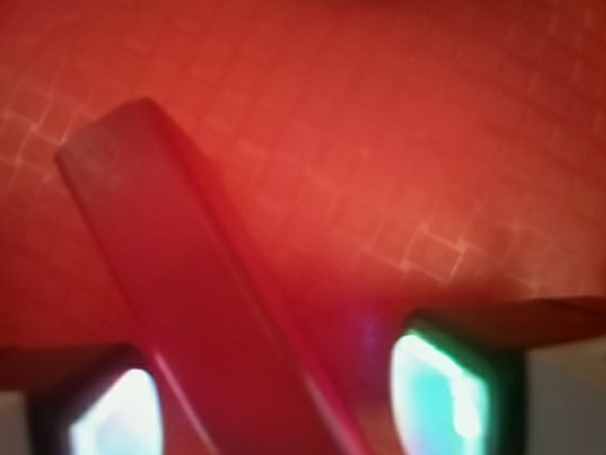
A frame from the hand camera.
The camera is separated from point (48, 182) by 6.8 cm.
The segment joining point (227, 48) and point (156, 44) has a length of 1.5 cm.
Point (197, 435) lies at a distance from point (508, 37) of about 10.2 cm.
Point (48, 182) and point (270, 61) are 5.1 cm apart.
